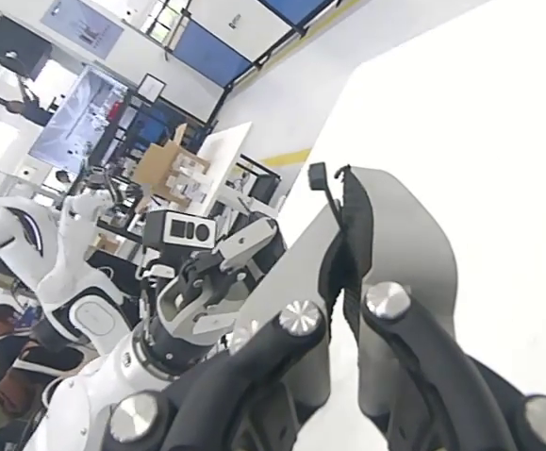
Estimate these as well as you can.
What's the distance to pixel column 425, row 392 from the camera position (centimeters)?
It's 7 cm away.

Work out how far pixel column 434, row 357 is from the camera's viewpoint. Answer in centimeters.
Depth: 7 cm.

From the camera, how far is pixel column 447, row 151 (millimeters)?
Approximately 441 mm.

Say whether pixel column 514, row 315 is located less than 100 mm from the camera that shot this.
no

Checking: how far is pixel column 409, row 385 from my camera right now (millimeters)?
Maybe 79 mm.

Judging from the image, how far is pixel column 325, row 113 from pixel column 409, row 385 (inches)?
Close to 105 in.

